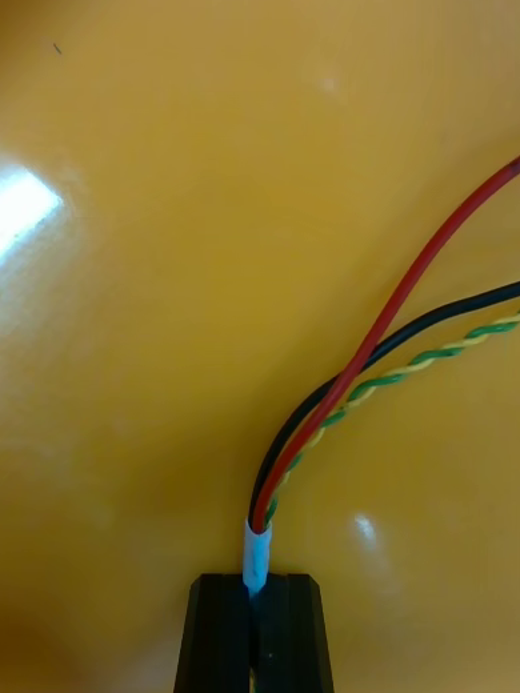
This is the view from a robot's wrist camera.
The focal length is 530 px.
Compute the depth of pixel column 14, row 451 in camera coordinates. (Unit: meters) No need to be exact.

0.09 meters.

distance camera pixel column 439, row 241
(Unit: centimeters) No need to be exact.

7 centimeters.

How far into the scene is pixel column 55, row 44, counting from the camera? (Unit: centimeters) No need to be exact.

6 centimeters.

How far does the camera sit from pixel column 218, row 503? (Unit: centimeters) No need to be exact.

9 centimeters.

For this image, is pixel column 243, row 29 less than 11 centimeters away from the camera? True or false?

True.

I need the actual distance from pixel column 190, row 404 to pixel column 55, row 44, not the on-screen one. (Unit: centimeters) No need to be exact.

5 centimeters.

